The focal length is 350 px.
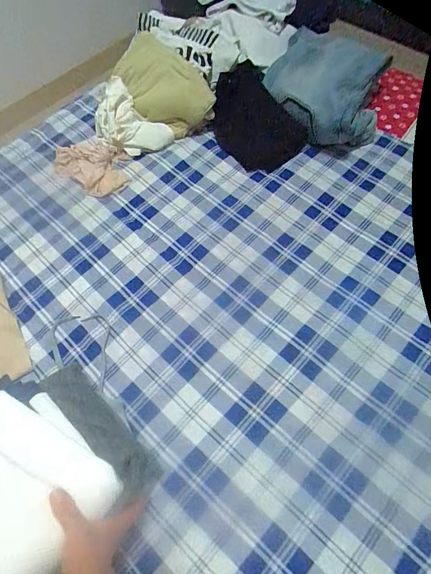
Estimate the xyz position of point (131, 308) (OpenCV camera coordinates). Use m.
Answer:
(-0.166, 0.043, 0.688)

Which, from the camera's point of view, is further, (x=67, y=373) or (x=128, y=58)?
(x=128, y=58)

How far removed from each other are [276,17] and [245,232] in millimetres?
586

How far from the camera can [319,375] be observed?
619 millimetres

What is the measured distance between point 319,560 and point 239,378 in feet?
0.927

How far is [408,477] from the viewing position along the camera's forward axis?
1.791 ft

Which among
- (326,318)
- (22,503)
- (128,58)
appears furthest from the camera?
(128,58)

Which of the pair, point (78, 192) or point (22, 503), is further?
point (78, 192)

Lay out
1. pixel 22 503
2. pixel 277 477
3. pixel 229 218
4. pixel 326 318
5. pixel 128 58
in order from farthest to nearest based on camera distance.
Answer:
pixel 128 58 > pixel 229 218 > pixel 326 318 > pixel 277 477 > pixel 22 503

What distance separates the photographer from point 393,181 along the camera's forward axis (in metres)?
0.804

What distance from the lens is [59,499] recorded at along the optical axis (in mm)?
432

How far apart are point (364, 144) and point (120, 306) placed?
0.691 metres

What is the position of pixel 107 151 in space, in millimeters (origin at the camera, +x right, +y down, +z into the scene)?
(-261, -327, 837)

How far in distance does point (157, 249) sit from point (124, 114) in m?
0.345

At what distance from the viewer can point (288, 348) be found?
0.642 metres

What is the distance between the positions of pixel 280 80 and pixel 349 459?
31.91 inches

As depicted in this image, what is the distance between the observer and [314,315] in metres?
0.663

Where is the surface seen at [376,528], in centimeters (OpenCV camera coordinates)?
(23.9, 35.9, 51.7)

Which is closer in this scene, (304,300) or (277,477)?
(277,477)

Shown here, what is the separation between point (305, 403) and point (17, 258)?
2.163 ft

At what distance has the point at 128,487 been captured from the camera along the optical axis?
0.480 m

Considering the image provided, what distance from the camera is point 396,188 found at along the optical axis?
0.796 metres

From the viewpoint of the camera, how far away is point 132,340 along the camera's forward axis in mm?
662
